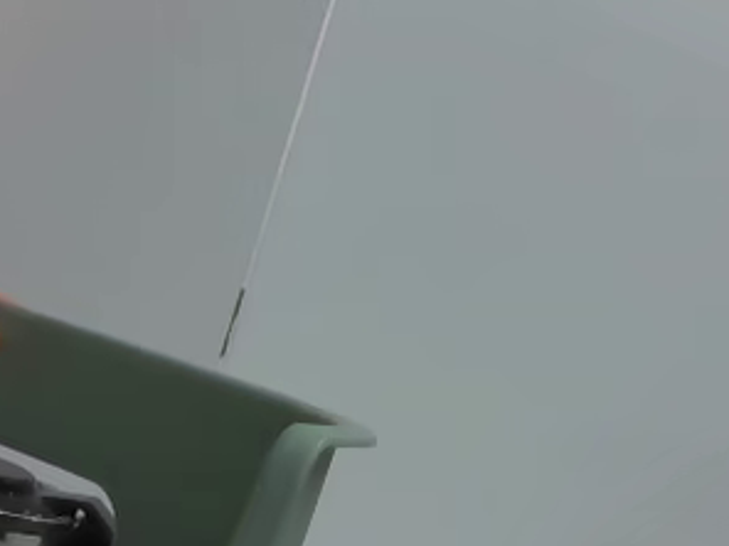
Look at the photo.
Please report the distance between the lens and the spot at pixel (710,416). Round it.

85 cm.

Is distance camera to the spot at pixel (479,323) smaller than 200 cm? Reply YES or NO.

YES.

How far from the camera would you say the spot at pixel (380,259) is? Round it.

92 cm.

